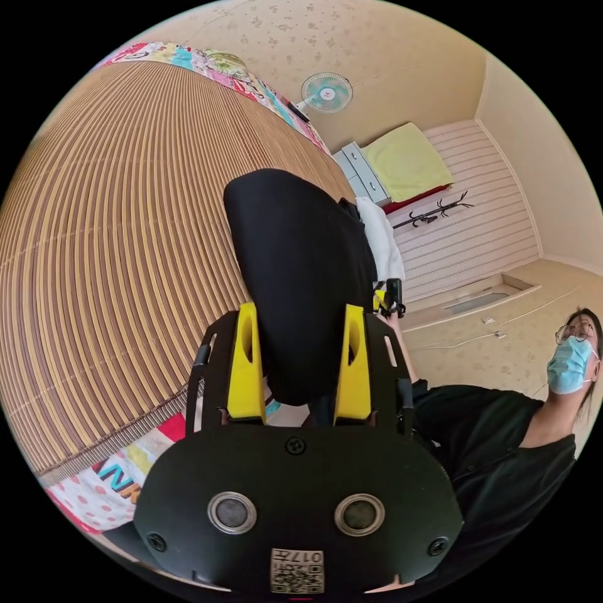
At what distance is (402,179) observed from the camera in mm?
1857

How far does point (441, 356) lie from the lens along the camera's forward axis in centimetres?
116.1

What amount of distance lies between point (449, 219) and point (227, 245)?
325.5cm

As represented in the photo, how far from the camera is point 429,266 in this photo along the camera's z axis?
8.033 feet

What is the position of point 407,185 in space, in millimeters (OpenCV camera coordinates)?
(1427, -1696, 1871)

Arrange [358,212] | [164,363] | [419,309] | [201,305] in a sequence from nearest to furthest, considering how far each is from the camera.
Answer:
[164,363]
[201,305]
[358,212]
[419,309]

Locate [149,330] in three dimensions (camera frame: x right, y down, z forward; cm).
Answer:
(-13.0, 1.9, 11.3)

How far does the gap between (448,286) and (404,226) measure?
123.4 cm

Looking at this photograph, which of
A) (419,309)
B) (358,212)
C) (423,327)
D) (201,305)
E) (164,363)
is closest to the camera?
(164,363)

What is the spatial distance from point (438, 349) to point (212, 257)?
1.724 meters

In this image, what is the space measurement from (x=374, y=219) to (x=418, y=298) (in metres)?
2.599

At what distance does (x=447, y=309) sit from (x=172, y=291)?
292.9 centimetres

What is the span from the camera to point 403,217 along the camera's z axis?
7.559 ft

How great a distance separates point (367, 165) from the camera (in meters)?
1.889

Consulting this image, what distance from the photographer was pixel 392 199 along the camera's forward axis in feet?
6.682

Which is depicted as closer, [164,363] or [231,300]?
[164,363]

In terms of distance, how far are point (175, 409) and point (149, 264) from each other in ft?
0.433

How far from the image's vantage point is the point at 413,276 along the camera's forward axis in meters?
2.644

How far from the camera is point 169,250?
0.142m

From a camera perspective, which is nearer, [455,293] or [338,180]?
[338,180]

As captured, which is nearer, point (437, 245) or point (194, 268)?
point (194, 268)

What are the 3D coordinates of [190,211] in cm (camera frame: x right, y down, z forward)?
(-13.8, -11.4, 16.7)

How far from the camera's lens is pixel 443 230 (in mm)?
2126
